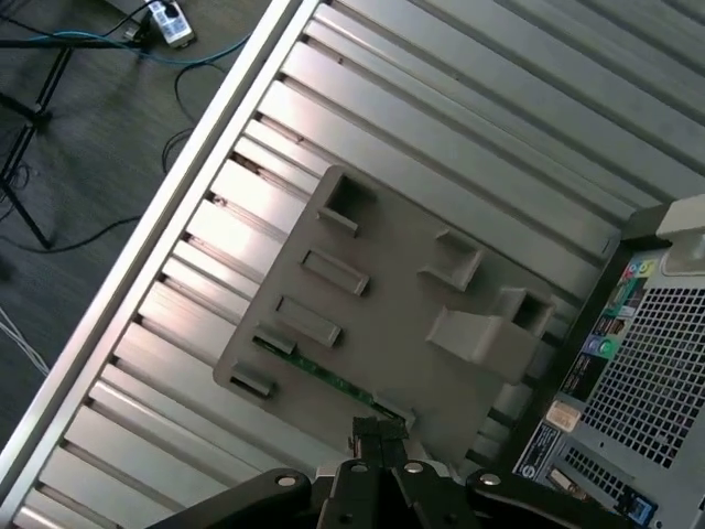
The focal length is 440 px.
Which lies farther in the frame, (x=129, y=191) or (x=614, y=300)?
(x=129, y=191)

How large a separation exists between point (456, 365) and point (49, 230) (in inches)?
48.56

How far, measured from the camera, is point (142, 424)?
0.364 m

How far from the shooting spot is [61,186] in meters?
1.177

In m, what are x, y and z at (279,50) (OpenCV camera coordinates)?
(-0.061, -0.190, 0.374)

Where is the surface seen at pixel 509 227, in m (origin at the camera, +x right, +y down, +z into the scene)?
(0.136, -0.037, 0.374)

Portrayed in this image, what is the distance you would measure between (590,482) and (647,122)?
30.4 centimetres

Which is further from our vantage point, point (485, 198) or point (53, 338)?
point (53, 338)

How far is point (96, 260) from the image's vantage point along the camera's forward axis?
118.2 centimetres

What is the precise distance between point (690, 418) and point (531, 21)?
33.4 cm

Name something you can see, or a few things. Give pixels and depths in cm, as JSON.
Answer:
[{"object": "grey holder plate", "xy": [386, 299], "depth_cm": 36.3}]

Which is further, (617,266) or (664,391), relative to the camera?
(617,266)

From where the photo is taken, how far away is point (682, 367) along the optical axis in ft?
0.852

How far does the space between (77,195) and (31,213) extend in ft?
0.440

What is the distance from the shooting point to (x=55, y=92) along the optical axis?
46.40 inches

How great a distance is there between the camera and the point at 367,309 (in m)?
0.362

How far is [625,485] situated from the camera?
248 mm

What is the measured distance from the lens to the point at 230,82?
0.372 m
